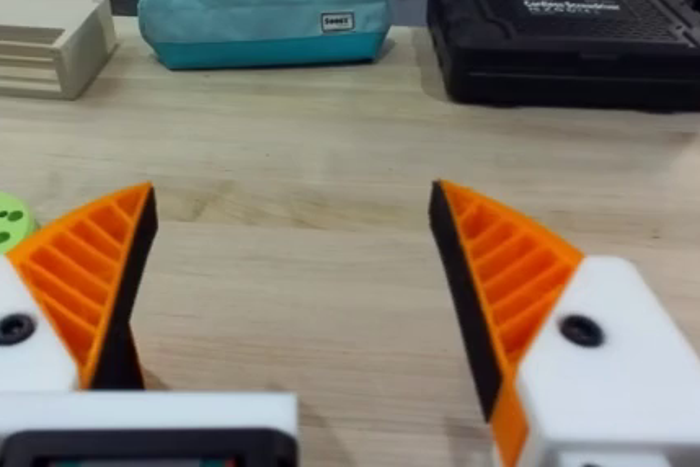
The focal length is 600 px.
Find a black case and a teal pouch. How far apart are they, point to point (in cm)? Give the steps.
Black case: pixel (588, 35), depth ≈ 48.5 cm
Teal pouch: pixel (263, 2), depth ≈ 54.3 cm
Offset in the image plane ≈ 27.0 cm
Depth offset = 54.3 - 48.5 = 5.8 cm
Total distance = √(offset in the image plane² + depth offset²) = √(27.0² + 5.8²) = 27.6 cm
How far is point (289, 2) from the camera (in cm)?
54.6
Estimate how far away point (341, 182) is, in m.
0.44
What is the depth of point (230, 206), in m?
0.42
